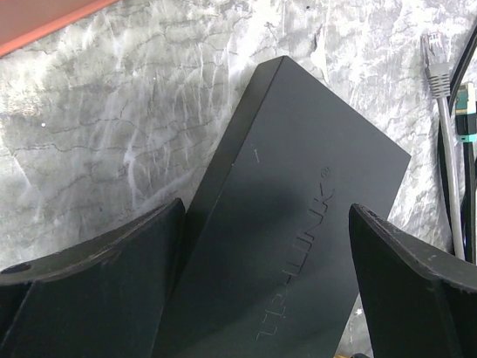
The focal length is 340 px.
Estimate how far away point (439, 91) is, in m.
0.22
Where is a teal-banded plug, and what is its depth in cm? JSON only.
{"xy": [466, 104], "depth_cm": 24.7}
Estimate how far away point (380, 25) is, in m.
0.21
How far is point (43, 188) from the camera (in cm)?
12.6
